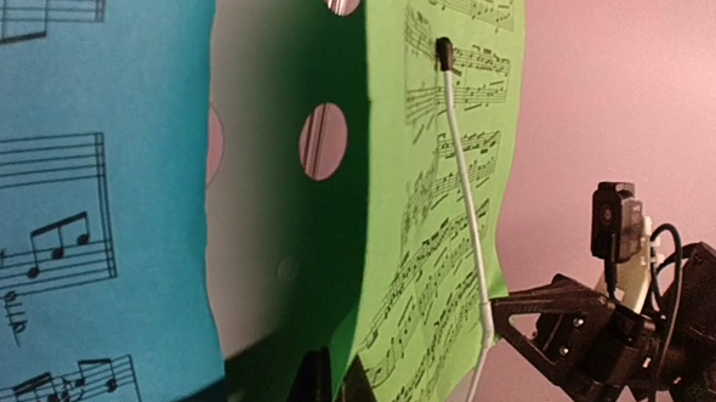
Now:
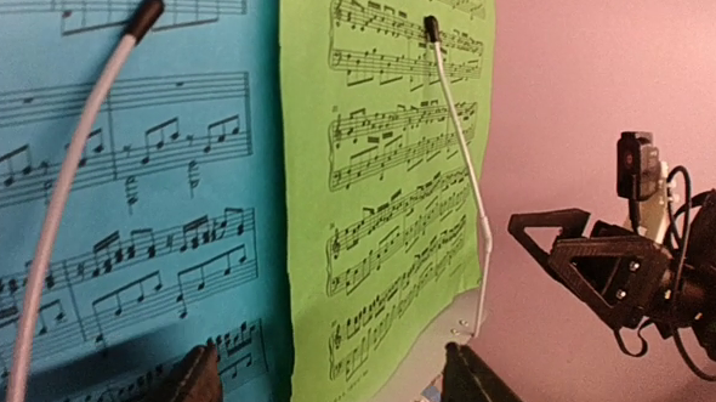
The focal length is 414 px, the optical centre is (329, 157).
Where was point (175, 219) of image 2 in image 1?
out of view
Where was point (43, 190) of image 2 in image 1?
out of view
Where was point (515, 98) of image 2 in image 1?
hidden
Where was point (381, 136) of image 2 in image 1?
moved
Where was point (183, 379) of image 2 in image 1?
on the gripper
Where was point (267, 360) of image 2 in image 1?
out of view
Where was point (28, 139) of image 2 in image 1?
out of view
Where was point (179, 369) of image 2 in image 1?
on the gripper
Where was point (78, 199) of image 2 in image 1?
out of view
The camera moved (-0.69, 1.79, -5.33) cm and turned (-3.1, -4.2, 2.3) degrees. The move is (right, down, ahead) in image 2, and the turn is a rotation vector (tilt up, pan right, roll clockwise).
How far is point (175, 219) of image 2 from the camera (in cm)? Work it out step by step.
Same point in image 1: out of view, so can't triangulate
Depth ≈ 10.2 cm
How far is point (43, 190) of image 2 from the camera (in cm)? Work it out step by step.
Same point in image 1: out of view, so can't triangulate
Depth ≈ 7.4 cm
